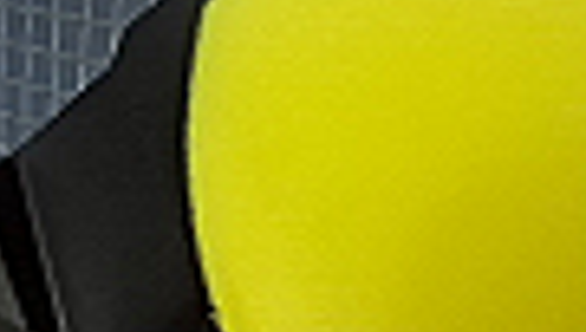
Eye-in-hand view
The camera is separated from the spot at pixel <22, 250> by 19 inches.
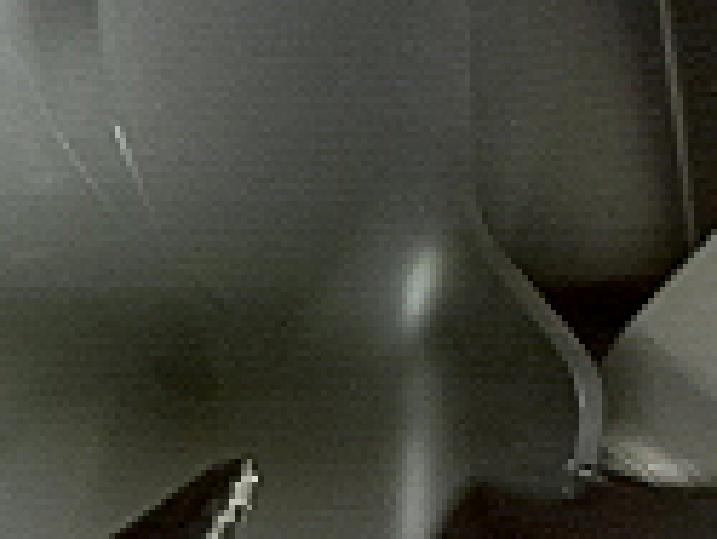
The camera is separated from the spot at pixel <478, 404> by 6 inches.
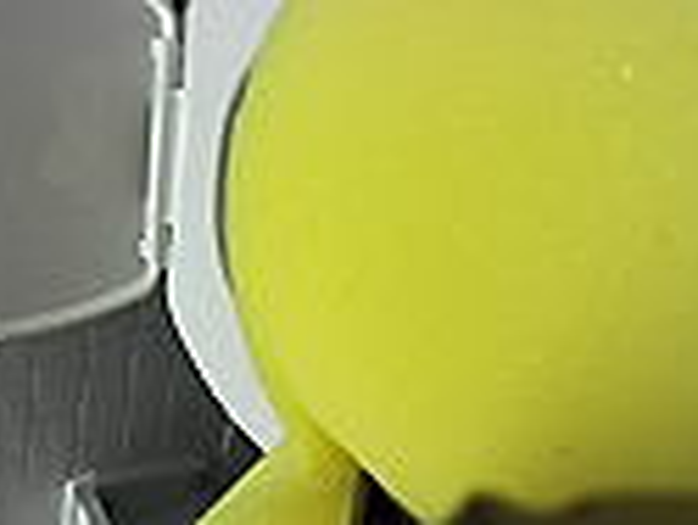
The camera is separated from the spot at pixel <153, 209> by 18 inches.
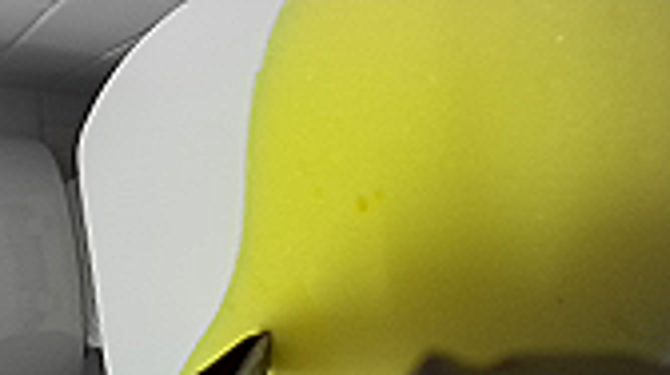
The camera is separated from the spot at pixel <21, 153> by 13 inches.
